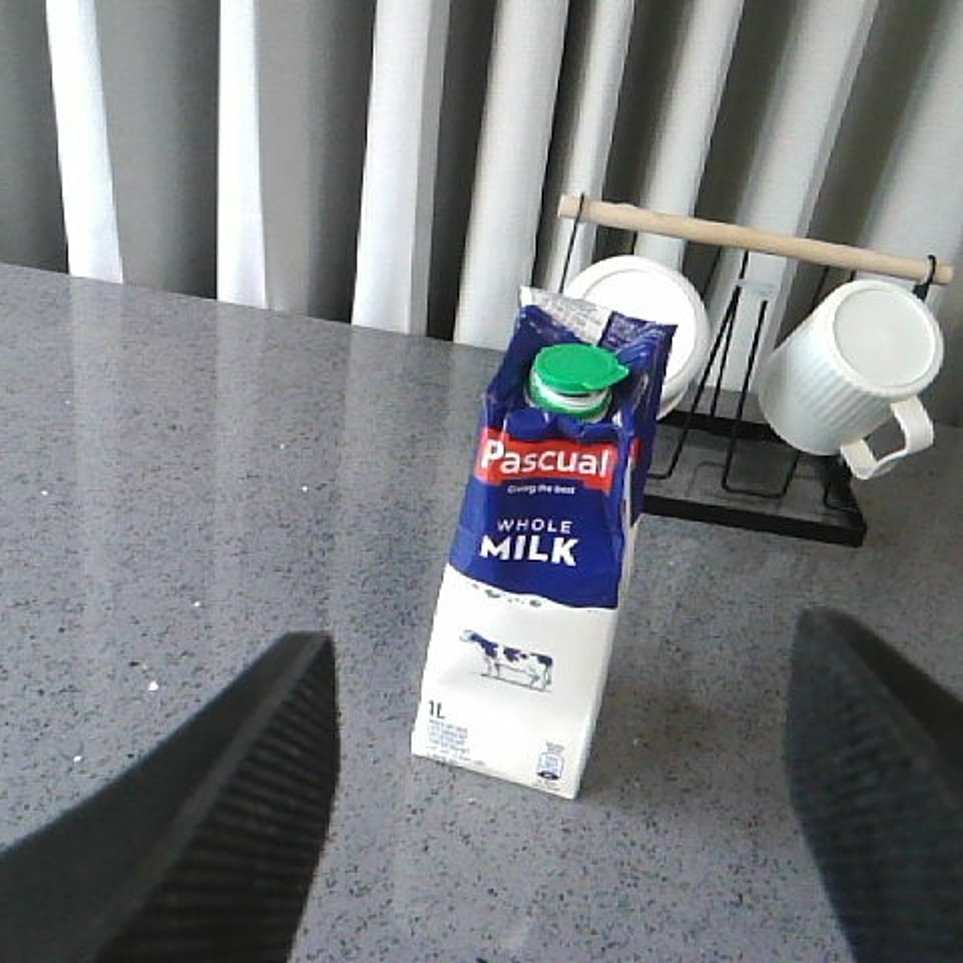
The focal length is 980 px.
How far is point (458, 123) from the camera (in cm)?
75.1
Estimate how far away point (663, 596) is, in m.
0.566
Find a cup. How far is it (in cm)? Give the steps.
Position in the image: (851, 370)
Endpoints: (801, 448), (932, 317)
Size in pixels = √((932 - 801)² + (448 - 317)²) = 185 px
Actual size ≈ 11.4 cm
Distance = focal length × actual size / size in pixels = 980 × 11.4 / 185 = 60.4 cm
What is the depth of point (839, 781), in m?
0.100
